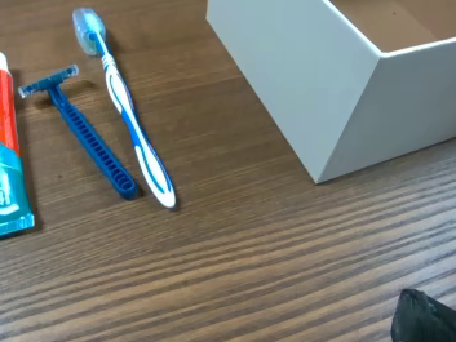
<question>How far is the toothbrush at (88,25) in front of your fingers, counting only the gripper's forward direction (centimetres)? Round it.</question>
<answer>26 centimetres.</answer>
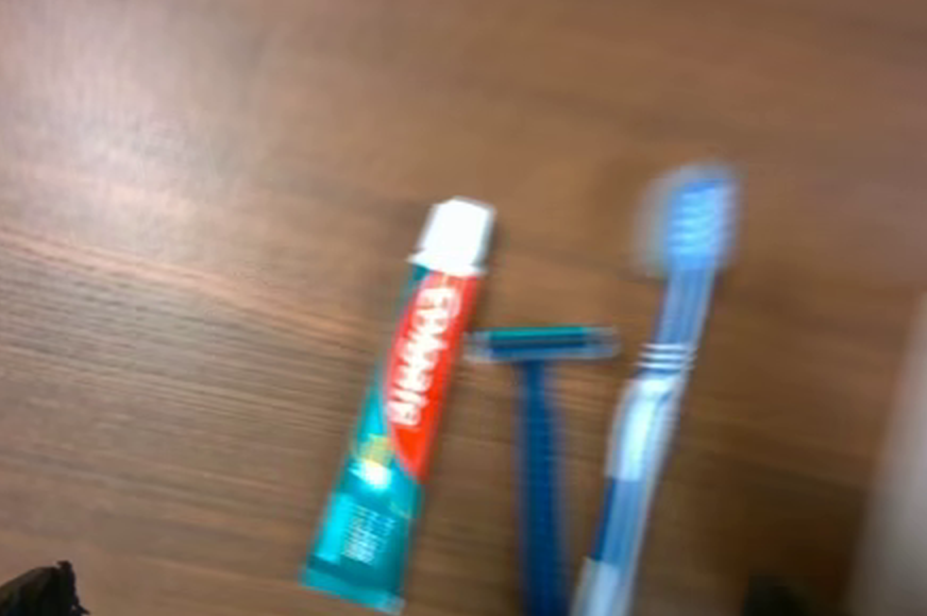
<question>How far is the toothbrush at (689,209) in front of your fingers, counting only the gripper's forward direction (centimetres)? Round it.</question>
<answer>16 centimetres.</answer>
